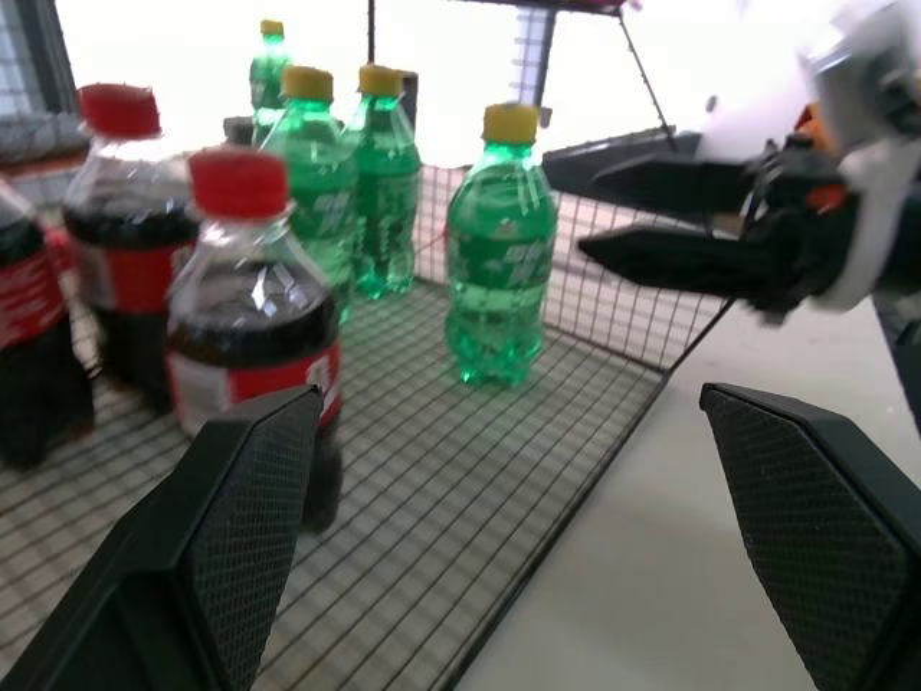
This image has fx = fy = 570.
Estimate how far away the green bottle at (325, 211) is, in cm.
35.1
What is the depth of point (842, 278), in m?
0.219
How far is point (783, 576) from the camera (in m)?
0.078
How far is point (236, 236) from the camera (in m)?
0.183
